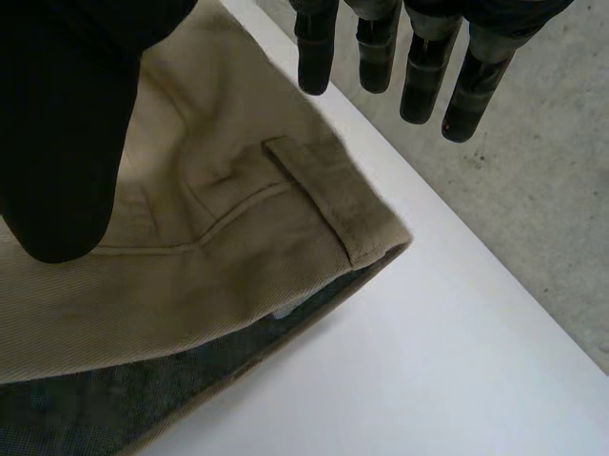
The point at (359, 329) has a depth from the camera of 23cm.
From the lens, the point at (563, 300) is about 49cm away.
Going straight from the point at (333, 109) to the point at (420, 214) covers 20cm.
The z-distance from the camera to the point at (562, 50) is 44cm.
The camera depth at the point at (461, 419) is 23cm.
